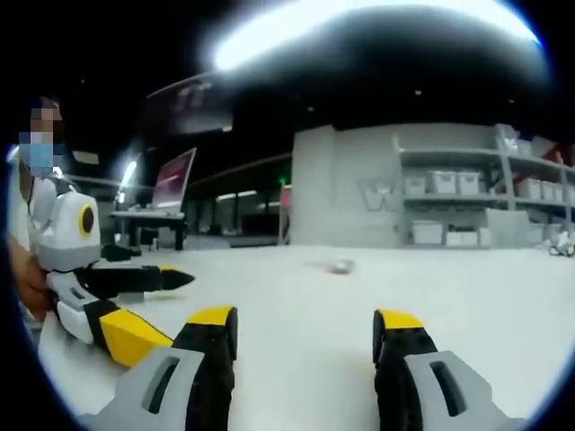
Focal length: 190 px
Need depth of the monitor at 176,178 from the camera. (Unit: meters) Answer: It's about 0.595 meters away.
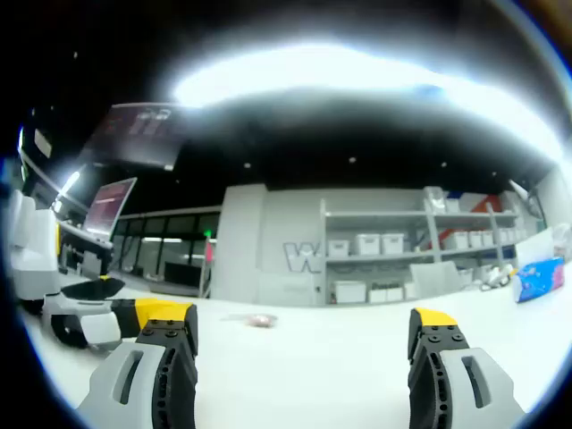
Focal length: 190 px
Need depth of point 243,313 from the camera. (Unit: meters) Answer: It's about 0.584 meters away.
